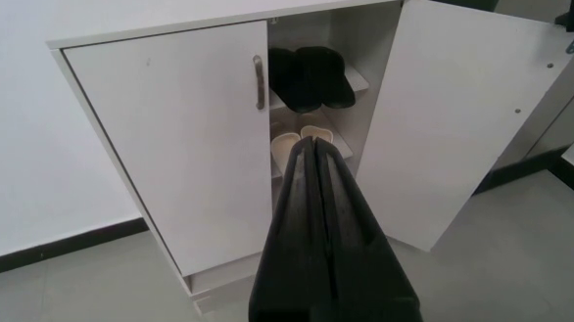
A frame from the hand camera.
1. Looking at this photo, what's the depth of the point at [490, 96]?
Looks like 51.9cm.
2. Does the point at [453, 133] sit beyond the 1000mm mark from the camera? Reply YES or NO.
NO.
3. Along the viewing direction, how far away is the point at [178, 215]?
Depth: 60.4cm.
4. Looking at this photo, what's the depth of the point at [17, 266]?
Maybe 92.7cm.
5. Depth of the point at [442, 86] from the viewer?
I'd say 54.2cm.
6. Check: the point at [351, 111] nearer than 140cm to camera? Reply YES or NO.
YES.
